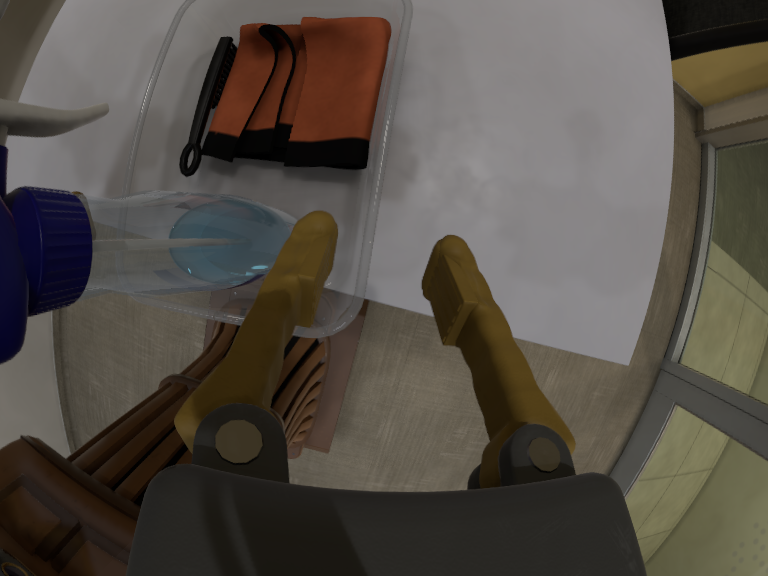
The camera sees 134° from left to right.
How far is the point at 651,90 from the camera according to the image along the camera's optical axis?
0.242 meters

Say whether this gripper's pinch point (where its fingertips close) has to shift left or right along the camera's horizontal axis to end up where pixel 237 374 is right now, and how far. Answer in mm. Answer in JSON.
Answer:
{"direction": "left", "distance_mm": 31}

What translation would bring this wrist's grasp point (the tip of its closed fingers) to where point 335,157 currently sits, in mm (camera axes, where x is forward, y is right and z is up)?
(82, -33, 78)

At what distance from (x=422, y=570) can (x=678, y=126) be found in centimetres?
184.7

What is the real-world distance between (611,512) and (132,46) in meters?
0.483

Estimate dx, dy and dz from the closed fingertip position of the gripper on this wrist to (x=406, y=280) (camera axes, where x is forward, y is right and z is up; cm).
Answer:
(12.9, 1.9, -0.8)

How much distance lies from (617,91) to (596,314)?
24.2 cm

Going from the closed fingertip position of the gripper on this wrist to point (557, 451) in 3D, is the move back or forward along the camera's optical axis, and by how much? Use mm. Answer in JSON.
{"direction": "back", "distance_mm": 73}

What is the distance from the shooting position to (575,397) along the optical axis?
110.7cm

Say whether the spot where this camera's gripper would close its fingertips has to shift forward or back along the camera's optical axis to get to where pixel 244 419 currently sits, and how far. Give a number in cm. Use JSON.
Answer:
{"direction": "back", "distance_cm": 8.0}

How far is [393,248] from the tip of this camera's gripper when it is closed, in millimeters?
126

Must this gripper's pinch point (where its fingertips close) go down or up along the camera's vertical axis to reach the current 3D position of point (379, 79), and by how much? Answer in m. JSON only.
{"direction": "up", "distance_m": 0.141}

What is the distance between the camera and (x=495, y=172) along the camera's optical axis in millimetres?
253

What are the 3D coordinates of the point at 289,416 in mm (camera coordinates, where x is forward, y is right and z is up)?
(596, -187, -254)

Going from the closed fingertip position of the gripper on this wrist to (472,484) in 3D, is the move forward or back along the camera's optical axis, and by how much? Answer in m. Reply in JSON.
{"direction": "back", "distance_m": 0.063}

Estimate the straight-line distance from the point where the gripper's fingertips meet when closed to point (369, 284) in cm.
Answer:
12.9

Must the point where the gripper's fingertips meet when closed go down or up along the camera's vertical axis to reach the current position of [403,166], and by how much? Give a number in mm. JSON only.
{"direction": "up", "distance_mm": 84}

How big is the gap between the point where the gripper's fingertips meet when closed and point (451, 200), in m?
0.145

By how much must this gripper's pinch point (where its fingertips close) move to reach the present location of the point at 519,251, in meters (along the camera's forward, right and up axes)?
(0.128, 0.117, 0.018)

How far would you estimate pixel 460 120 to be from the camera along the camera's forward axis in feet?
0.808
